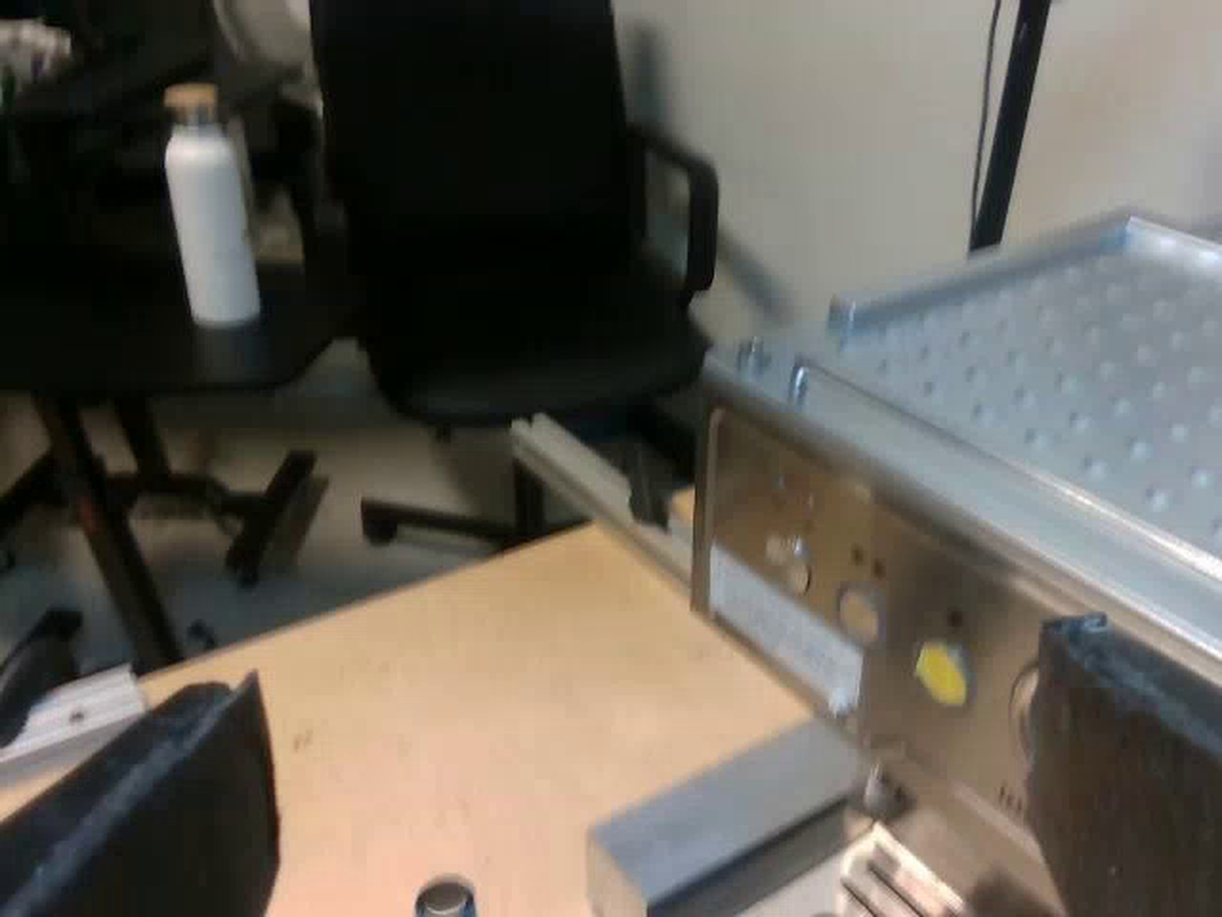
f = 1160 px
farther object (the black office chair | the white bottle) ... black office chair
farther object (the grey ledge | the wooden table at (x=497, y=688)) ... wooden table
the white bottle len (cm) ... 25.8
the yellow button distance from lens (cm) ... 31.0
